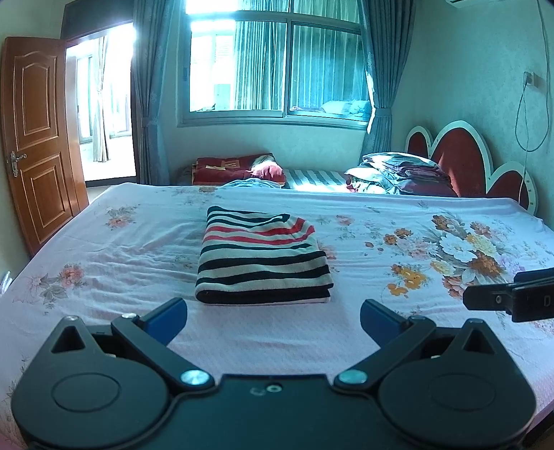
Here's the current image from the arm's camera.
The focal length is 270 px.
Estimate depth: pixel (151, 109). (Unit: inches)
~70.1 in

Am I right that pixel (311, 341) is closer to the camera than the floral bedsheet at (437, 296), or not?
yes

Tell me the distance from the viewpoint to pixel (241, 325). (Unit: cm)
~37.2 cm

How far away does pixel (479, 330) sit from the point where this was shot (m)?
~0.070 m

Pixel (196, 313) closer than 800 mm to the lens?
yes

